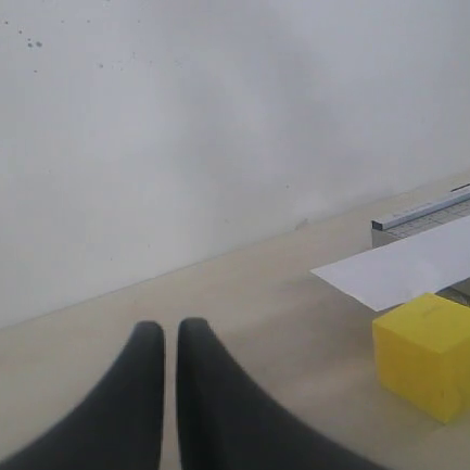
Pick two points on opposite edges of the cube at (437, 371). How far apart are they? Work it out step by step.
Actual size ≈ 9.2 cm
Endpoints: (435, 295), (439, 421)
Size in pixels = √((439 - 435)² + (421 - 295)²) = 126 px
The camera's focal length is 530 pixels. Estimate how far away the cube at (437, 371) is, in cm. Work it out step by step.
Distance = focal length × actual size / size in pixels = 530 × 9.2 / 126 = 38.7 cm
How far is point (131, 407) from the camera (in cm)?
7.7
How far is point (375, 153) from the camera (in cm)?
76.0
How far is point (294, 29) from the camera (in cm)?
66.9
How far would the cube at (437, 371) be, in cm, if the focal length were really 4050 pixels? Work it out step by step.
Distance = focal length × actual size / size in pixels = 4050 × 9.2 / 126 = 295.7 cm
